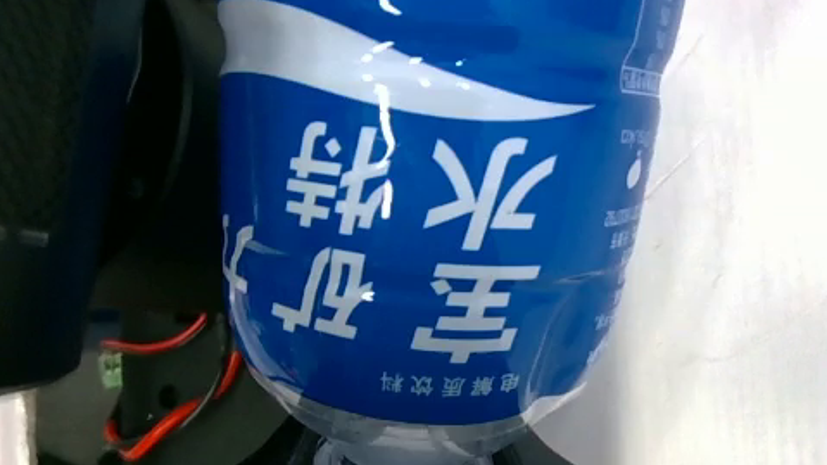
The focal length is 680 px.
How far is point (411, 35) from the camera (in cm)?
6.9
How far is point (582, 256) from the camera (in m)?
0.082
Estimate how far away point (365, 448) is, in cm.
9.7
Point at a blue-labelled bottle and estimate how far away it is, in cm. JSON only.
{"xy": [437, 232], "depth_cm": 7.5}
